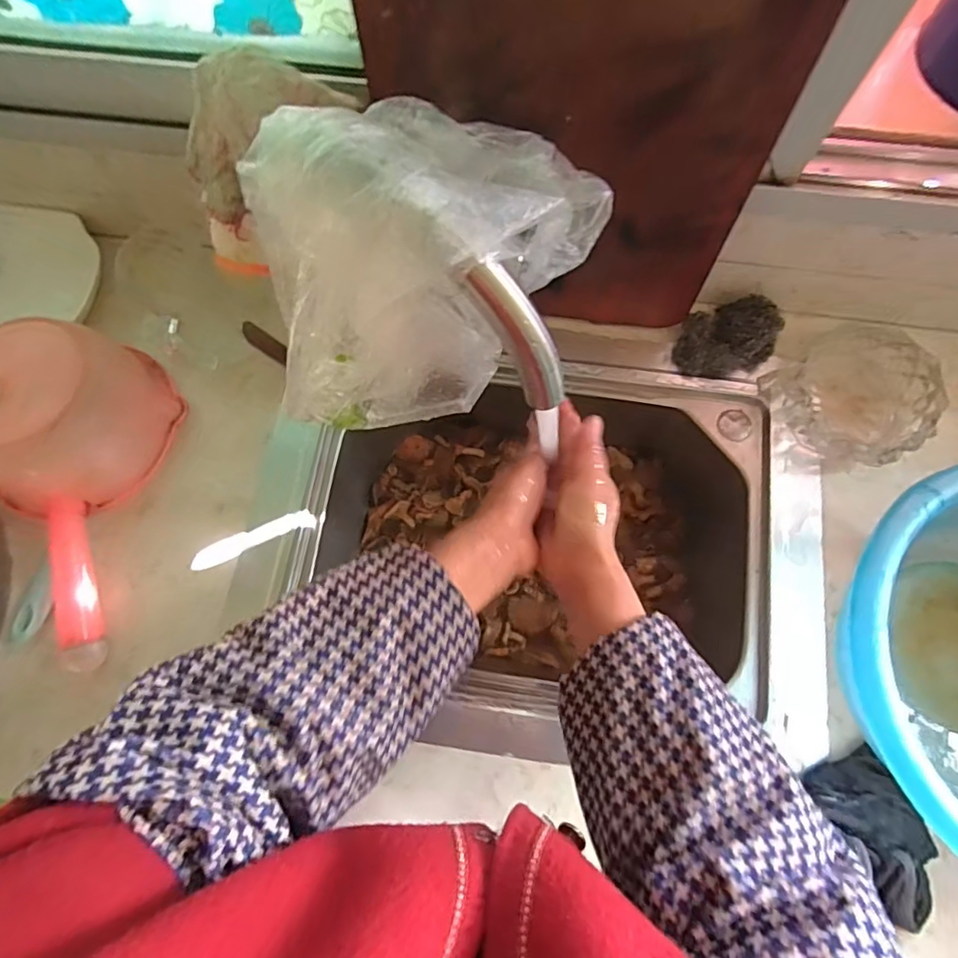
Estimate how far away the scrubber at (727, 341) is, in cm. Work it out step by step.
Opposite edges: (671, 359), (784, 322)
Real size ≈ 12.2 cm
Size in pixels = √((784 - 671)² + (359 - 322)²) = 119 px
Focal length ≈ 560 px
Depth = focal length · real size / size in pixels = 560 · 12.2 / 119 = 57.4 cm
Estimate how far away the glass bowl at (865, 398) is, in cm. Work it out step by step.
Opposite edges: (797, 444), (928, 351)
Real size ≈ 15.8 cm
Size in pixels = √((928 - 797)² + (444 - 351)²) = 161 px
Depth = focal length · real size / size in pixels = 560 · 15.8 / 161 = 55.0 cm
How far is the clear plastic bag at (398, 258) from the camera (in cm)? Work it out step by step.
Opposite edges: (244, 198), (613, 198)
Real size ≈ 20.4 cm
Size in pixels = 613 - 244 = 369 px
Depth = focal length · real size / size in pixels = 560 · 20.4 / 369 = 31.0 cm
